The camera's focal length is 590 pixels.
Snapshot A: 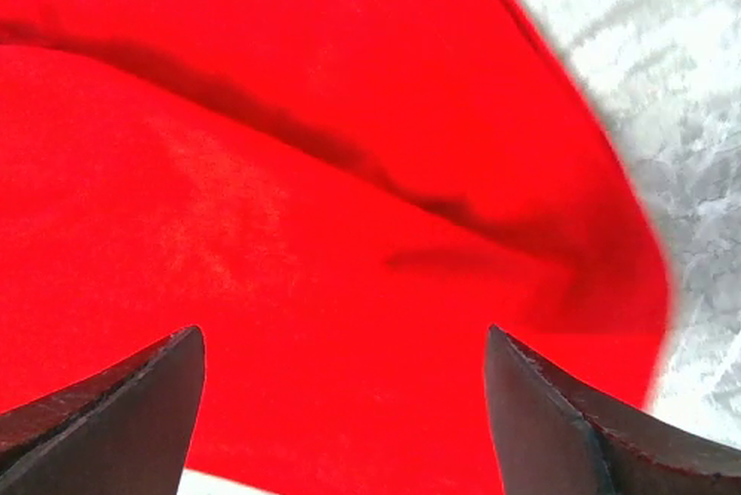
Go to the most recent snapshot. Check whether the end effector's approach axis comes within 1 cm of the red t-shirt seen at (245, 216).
no
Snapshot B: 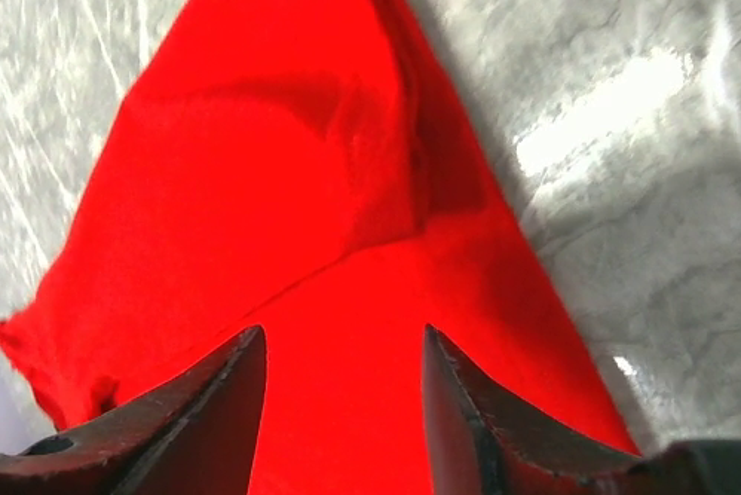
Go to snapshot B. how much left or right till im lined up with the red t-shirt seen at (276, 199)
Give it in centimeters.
left: 2.5 cm
